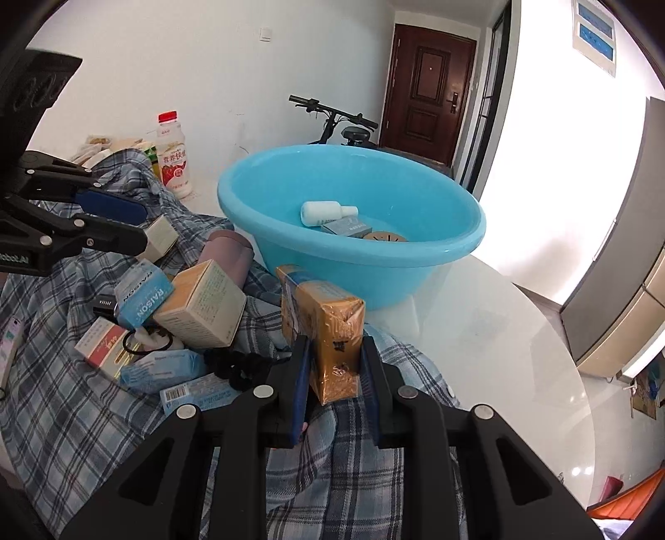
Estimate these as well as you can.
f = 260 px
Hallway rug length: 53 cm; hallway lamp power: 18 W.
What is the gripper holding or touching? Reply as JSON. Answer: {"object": "shiny orange-brown package"}
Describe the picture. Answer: A gripper holds a shiny orange-brown package over a table with a plaid cloth, assorted small boxes and a large light blue basin, with a bicycle and a dark red door in the background.
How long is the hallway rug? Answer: The hallway rug is 53 cm long.
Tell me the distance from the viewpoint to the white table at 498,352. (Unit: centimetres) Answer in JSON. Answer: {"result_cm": 25.1}
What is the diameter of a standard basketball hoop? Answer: A standard basketball hoop is about 46 cm (18 inches) in diameter.
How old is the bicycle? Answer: I can't tell the bicycle's age from a photo.
